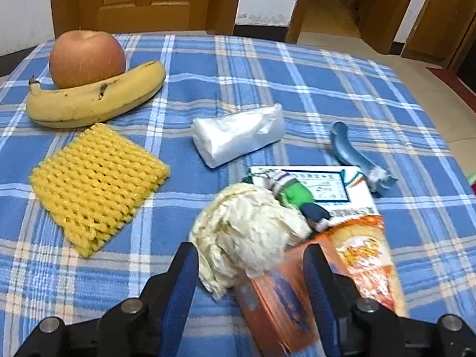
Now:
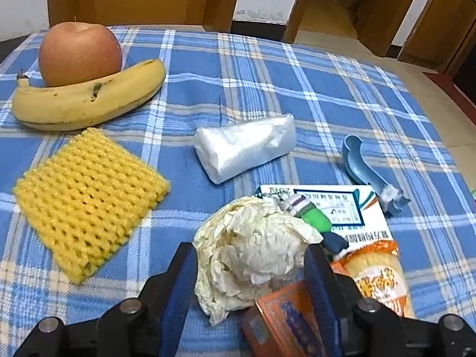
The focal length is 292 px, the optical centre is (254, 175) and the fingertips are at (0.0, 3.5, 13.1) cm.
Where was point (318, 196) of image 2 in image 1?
[305, 175]
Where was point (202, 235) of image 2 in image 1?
[199, 226]
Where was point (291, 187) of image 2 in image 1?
[279, 167]
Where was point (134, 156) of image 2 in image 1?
[137, 145]
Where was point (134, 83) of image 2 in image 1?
[136, 83]
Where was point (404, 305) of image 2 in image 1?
[388, 273]
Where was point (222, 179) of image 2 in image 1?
[217, 164]
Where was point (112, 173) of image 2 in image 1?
[117, 160]
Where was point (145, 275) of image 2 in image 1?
[147, 249]
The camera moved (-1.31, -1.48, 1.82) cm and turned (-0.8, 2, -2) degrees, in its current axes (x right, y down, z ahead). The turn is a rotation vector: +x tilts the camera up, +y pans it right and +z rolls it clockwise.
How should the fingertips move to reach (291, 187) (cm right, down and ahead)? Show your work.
Match in image 1: (279, 167)
Lens distortion: small
Corrected for the turn = (279, 167) rotated by (0.8, -2, 2) degrees = (269, 164)
Disparity in y = 164 − 187 = -23 px
Pixels from centre = 164 − 175 = -11 px
Depth = (focal length × move down − pixels from centre × move ahead) / disparity = (292 × (-1.48) − (-11) × 1.82) / (-23) = (-432.16 − (-20.02)) / (-23) = -412.14 / (-23) = 17.9 cm
Right of the camera = (x − centre x) × depth / focal length = (291 − 254) × 17.9 / 292 = 2.3 cm
Down from the camera = (y − centre y) × depth / focal length = (187 − 175) × 17.9 / 292 = 0.7 cm
Offset = (right, down, depth) − fingertips = (2.3, 0.7, 17.9) − (0.0, 3.5, 13.1) = (2.3, -2.8, 4.8) cm
Would closing now pinch that exact spot? no
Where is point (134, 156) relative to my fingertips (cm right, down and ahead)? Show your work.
Match in image 1: (137, 145)
Lens distortion: small
Corrected for the turn = (137, 145) rotated by (0.8, -2, 2) degrees = (126, 136)
Disparity in y = 136 − 156 = -20 px
Pixels from centre = 136 − 175 = -39 px
Depth = (focal length × move down − pixels from centre × move ahead) / disparity = (292 × (-1.48) − (-39) × 1.82) / (-20) = (-432.16 − (-70.98)) / (-20) = -361.18 / (-20) = 18.1 cm
Right of the camera ≈ -7.9 cm
Down from the camera ≈ -1.3 cm
Offset = (right, down, depth) − fingertips = (-7.9, -1.3, 18.1) − (0.0, 3.5, 13.1) = (-7.9, -4.8, 5.0) cm
Would closing now pinch that exact spot? no
